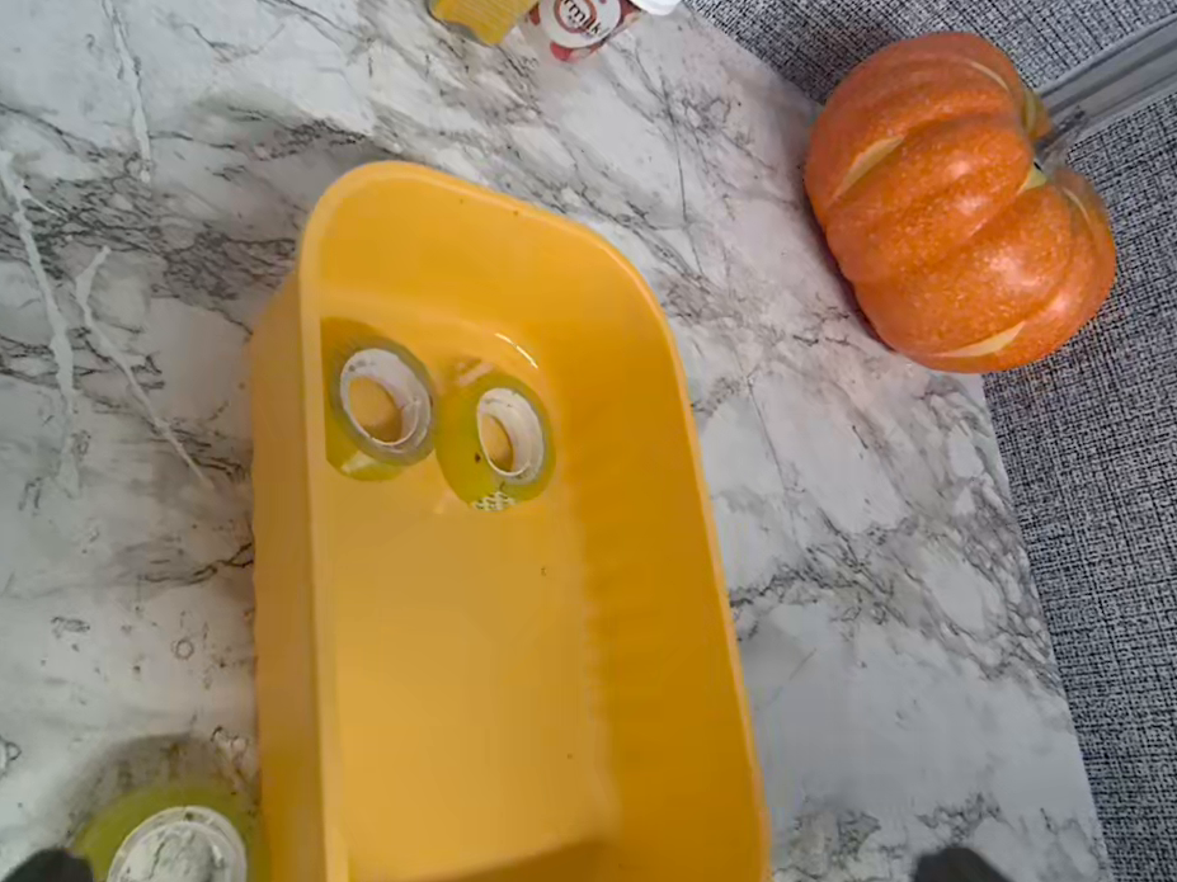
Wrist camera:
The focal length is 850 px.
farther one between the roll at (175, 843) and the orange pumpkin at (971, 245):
the orange pumpkin
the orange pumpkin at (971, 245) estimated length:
20.1 cm
